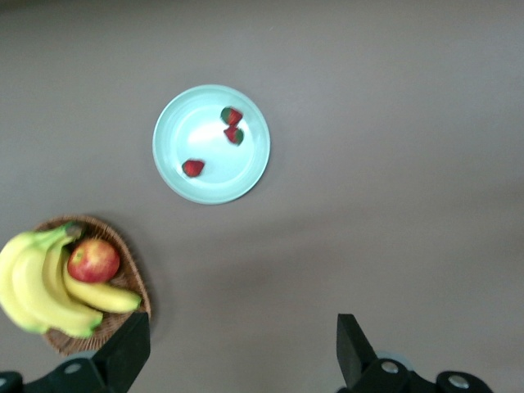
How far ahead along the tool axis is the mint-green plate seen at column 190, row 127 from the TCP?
Something like 40.2cm.
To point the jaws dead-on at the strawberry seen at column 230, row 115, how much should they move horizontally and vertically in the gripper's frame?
It's 4.7cm to the left and 17.1cm up.
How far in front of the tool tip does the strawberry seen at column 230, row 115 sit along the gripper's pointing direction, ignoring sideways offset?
Something like 37.8cm.
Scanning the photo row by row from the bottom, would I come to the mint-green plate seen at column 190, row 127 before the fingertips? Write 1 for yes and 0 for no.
0.
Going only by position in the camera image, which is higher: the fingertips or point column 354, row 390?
In the camera image, the fingertips appear higher than point column 354, row 390.
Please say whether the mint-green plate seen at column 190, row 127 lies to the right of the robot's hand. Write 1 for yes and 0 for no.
0
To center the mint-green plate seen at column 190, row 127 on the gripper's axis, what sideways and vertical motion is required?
Shift 11.9cm to the left and 15.4cm up.
